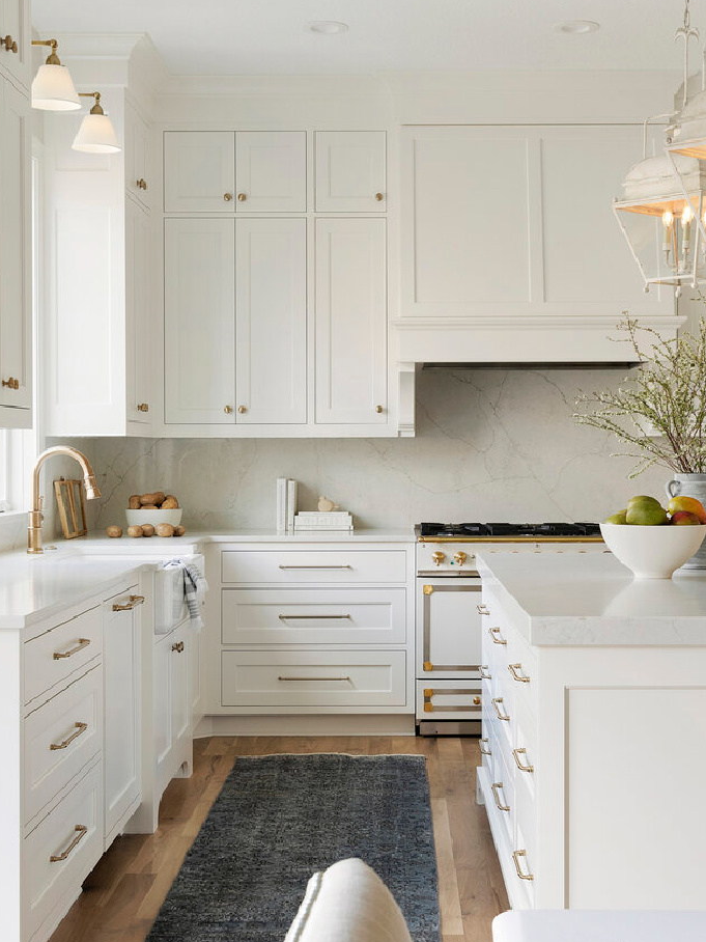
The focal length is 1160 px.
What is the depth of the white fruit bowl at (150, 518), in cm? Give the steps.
Endpoints: (126, 517), (182, 517)
Actual span ≈ 23.9 cm
Span in the image = 182 - 126 = 56 px
Depth = focal length × actual span / span in the image = 1160 × 23.9 / 56 = 495.1 cm
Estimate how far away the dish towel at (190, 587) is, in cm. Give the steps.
Endpoints: (181, 555), (198, 627)
Actual span ≈ 25.4 cm
Span in the image = √((198 - 181)² + (627 - 555)²) = 74 px
Depth = focal length × actual span / span in the image = 1160 × 25.4 / 74 = 398.2 cm
